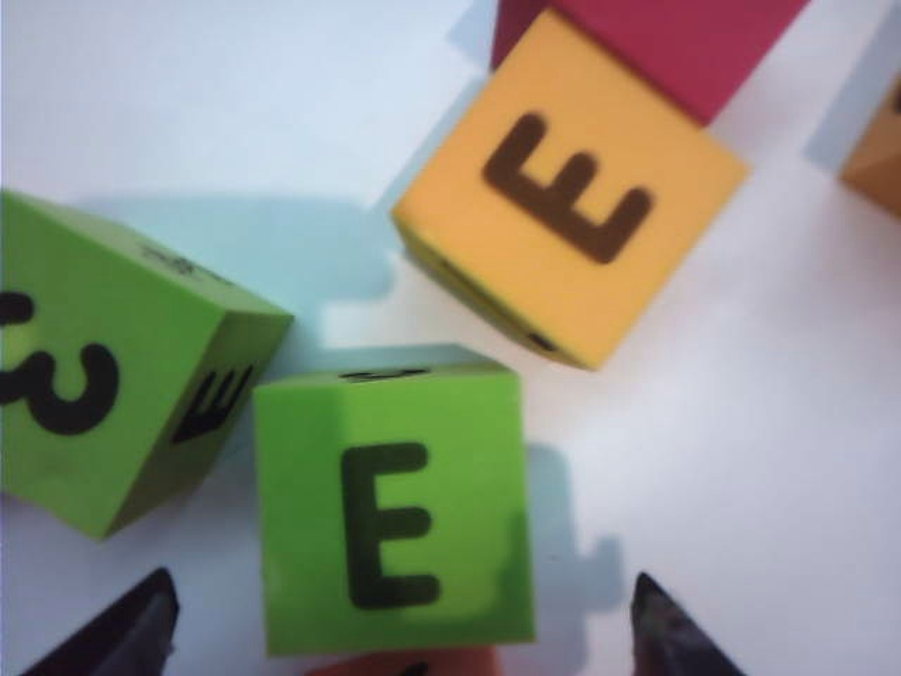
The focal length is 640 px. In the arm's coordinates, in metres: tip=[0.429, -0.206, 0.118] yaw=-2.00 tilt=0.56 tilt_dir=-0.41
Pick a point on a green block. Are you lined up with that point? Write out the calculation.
Green block: at (392, 471)
Going straight down, the gripper lands at: (414, 547)
Gap right in the picture ≈ -0.004 m
Gap up in the picture ≈ 0.014 m
Picture right, in the arm's axes = (cos(yaw), sin(yaw)) = (cos(-2.00), sin(-2.00)) = (-0.416, -0.909)
Picture up, in the arm's axes = (-sin(yaw), cos(yaw)) = (0.909, -0.416)
Move = gap right × picture right + gap up × picture up = -0.004 × (-0.416, -0.909) + 0.014 × (0.909, -0.416) = (0.014, -0.002) m
Goal = tip + move = (0.429, -0.206) + (0.014, -0.002) = (0.443, -0.208) m
Length of the move = √(0.014² + (-0.002)²) = 0.014 m
Lined up (within 0.02 m)? 0.014 < 0.02, so yes
